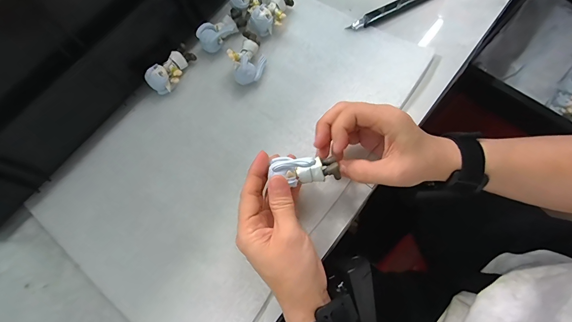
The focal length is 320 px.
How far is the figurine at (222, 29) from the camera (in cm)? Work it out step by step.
Endpoints: (198, 41), (249, 13)
Real size ≈ 7.3 cm
Size in pixels = √((249 − 198)² + (41 − 13)²) = 58 px
Depth = focal length × real size ÷ size in pixels = 320 × 7.3 ÷ 58 = 40.3 cm
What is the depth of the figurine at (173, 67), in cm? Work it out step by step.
Endpoints: (186, 49), (151, 88)
Real size ≈ 6.2 cm
Size in pixels = √((186 − 151)² + (88 − 49)²) = 52 px
Depth = focal length × real size ÷ size in pixels = 320 × 6.2 ÷ 52 = 38.2 cm
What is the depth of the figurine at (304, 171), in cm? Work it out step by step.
Endpoints: (268, 171), (339, 172)
Real size ≈ 6.3 cm
Size in pixels = √((339 − 268)² + (172 − 171)²) = 71 px
Depth = focal length × real size ÷ size in pixels = 320 × 6.3 ÷ 71 = 28.4 cm
